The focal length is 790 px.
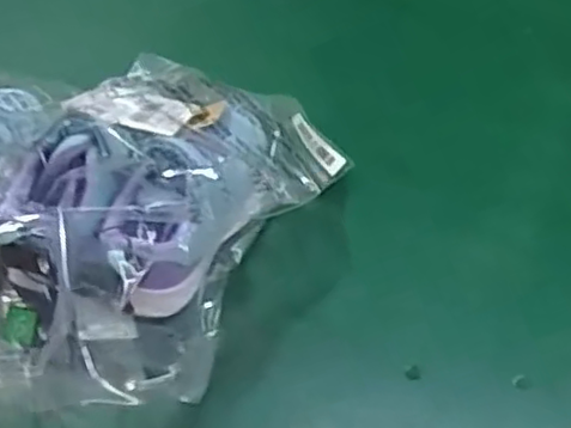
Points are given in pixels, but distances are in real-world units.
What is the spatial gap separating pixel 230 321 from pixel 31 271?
5.10 inches

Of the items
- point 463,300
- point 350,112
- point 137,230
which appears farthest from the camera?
point 350,112

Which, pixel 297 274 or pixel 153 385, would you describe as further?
pixel 297 274

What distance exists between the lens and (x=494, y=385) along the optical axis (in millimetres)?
494

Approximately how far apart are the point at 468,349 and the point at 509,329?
0.03 m

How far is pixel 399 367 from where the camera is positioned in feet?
1.64

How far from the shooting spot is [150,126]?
1.796 ft

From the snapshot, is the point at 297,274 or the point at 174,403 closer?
the point at 174,403

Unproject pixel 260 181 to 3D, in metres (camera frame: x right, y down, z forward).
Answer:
(-0.017, -0.022, 0.521)

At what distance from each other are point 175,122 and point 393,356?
0.707 ft

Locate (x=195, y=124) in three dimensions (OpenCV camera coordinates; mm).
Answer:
(-62, -62, 545)

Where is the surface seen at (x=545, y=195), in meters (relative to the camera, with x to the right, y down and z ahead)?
(0.190, -0.014, 0.591)

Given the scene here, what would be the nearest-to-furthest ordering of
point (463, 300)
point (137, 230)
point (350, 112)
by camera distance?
point (137, 230), point (463, 300), point (350, 112)

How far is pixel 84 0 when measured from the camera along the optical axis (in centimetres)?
85.4

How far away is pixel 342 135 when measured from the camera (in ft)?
2.08

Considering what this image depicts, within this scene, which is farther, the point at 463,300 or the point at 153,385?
the point at 463,300

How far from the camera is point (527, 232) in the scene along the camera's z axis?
0.57 meters

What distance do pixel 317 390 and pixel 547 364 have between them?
147 millimetres

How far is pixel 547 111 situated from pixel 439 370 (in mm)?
256

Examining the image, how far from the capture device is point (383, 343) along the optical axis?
1.668 feet

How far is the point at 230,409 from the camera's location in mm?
474

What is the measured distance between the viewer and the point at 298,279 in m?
0.54

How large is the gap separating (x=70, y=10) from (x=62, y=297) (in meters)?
0.47
